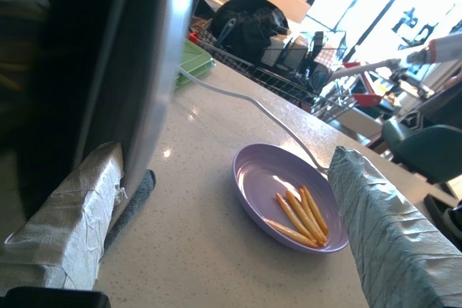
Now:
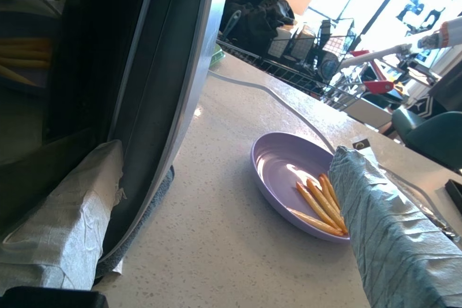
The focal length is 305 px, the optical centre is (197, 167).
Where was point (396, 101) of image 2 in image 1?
[388, 112]
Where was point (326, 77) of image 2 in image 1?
[317, 87]
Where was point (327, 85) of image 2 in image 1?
[317, 95]
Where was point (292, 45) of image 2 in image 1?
[285, 55]
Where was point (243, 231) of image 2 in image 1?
[220, 240]
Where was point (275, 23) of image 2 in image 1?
[269, 33]
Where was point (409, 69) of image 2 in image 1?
[401, 81]
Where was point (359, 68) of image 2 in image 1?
[350, 80]
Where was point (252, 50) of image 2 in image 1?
[245, 58]
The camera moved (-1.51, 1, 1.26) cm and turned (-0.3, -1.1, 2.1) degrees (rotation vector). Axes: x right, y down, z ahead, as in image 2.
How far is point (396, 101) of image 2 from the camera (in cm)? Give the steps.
In image 1: (388, 112)
Lens distortion: small
Corrected for the turn = (388, 112) rotated by (0.3, 1.1, -2.1) degrees = (394, 102)
Shift in x = 394 - 396 = -2 px, too small to triangulate
Depth: about 226.1 cm
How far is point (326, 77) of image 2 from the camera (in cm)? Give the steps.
In image 1: (317, 87)
Lens distortion: small
Corrected for the turn = (317, 87) rotated by (0.3, 1.1, -2.1) degrees = (321, 80)
Shift in x = 321 - 326 = -5 px, too small to triangulate
Depth: about 110.6 cm
